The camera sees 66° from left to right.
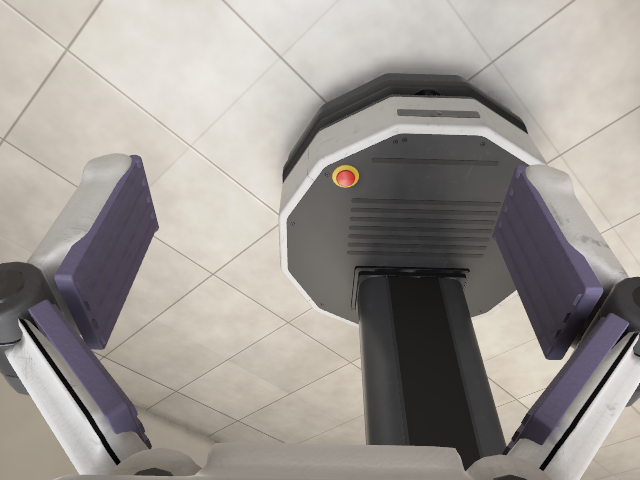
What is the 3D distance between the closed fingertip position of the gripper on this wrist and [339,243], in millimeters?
845

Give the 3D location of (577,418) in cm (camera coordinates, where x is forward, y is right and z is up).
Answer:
(7.5, 3.9, -2.7)

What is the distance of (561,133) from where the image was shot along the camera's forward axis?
1095mm

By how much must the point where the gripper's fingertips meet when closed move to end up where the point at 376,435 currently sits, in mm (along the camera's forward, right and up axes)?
(636, 86, -319)

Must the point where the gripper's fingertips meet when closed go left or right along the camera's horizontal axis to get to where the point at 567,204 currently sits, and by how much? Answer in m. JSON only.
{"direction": "right", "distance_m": 0.055}

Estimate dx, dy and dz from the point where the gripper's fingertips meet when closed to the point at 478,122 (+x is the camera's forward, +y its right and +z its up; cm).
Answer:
(68.1, 26.1, 18.2)

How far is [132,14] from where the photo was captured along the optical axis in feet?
3.07

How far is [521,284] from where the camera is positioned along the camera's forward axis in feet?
0.40

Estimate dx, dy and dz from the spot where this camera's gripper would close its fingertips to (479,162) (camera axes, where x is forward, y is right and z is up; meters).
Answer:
(0.713, 0.273, 0.121)

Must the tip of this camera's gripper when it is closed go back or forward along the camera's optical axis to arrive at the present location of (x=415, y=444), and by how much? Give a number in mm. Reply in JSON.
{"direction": "forward", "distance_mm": 615}

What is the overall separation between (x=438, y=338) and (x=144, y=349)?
1126 millimetres

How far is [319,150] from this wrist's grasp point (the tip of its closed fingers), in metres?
0.76

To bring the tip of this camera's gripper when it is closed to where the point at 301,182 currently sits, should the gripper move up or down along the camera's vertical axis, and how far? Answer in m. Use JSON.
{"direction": "up", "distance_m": 0.092}

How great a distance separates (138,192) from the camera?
0.13 metres

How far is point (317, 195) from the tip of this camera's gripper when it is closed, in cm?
76.9

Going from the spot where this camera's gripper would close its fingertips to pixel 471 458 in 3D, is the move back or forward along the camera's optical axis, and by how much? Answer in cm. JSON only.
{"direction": "forward", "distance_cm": 60.1}

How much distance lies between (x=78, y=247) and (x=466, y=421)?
790 mm

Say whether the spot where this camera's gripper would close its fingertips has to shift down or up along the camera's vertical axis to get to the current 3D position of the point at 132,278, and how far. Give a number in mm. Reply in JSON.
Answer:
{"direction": "down", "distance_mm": 22}

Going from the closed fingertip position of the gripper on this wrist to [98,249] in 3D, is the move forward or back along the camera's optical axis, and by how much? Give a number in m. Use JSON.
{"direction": "back", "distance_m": 0.032}

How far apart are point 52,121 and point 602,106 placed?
1195mm
